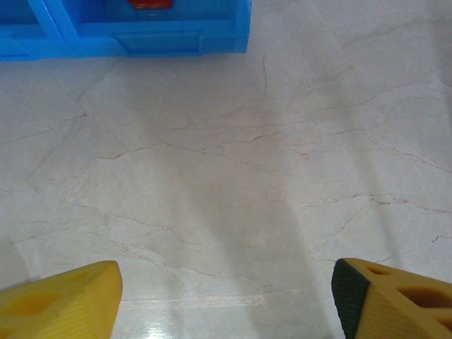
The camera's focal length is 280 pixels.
Work out how the tool tip must move in its own frame to touch the blue tray at column 38, row 28.
A) 15.0 cm right; 7.7 cm down; 17.9 cm forward
B) 15.0 cm right; 7.7 cm up; 17.9 cm forward
C) 15.0 cm left; 7.7 cm up; 17.9 cm forward
D) 15.0 cm left; 7.7 cm down; 17.9 cm forward
Answer: C) 15.0 cm left; 7.7 cm up; 17.9 cm forward
